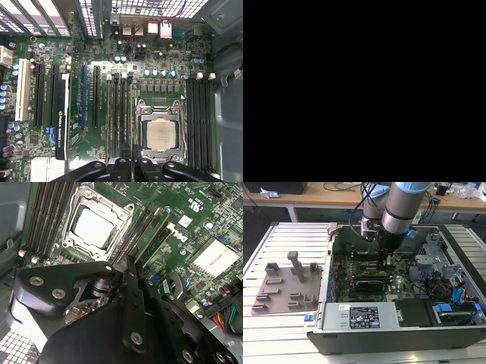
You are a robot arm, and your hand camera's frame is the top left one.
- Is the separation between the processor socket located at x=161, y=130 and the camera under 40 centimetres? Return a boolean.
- True
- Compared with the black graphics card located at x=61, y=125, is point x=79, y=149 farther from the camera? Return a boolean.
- True
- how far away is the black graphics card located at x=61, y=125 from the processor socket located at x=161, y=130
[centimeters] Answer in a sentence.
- The 3D distance between the processor socket located at x=161, y=130 and the black graphics card located at x=61, y=125 comes to 14.1 centimetres.
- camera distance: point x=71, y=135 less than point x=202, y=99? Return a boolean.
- True
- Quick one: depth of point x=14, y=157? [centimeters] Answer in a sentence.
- From the lens, point x=14, y=157 is about 20.8 centimetres away.
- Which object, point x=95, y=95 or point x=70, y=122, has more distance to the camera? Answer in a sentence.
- Of point x=95, y=95 and point x=70, y=122, the more remote from the camera is point x=95, y=95.
